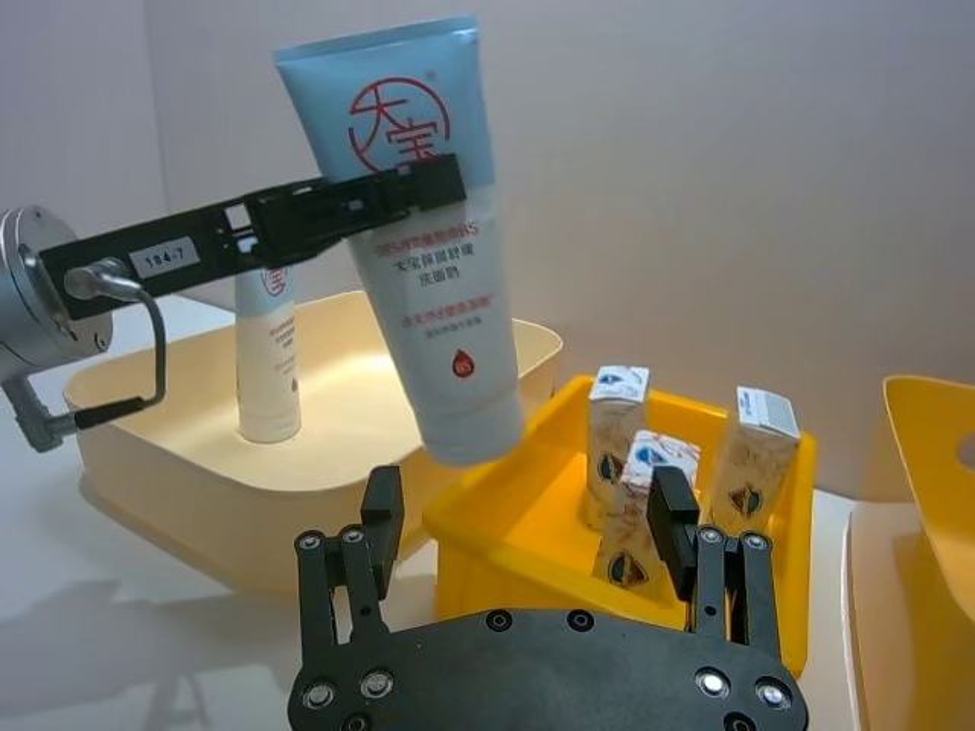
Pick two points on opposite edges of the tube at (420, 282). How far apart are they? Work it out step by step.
Actual size ≈ 17.1 cm
Endpoints: (374, 33), (454, 465)
Size in the image = √((454 − 374)² + (465 − 33)²) = 439 px
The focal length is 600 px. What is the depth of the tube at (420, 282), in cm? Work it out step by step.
Depth = focal length × actual size ÷ size in the image = 600 × 17.1 ÷ 439 = 23.4 cm
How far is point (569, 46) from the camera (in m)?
0.492
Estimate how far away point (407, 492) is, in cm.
35.1
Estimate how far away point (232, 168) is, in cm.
72.5
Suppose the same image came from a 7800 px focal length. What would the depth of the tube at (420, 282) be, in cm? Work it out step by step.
Depth = focal length × actual size ÷ size in the image = 7800 × 17.1 ÷ 439 = 303.8 cm
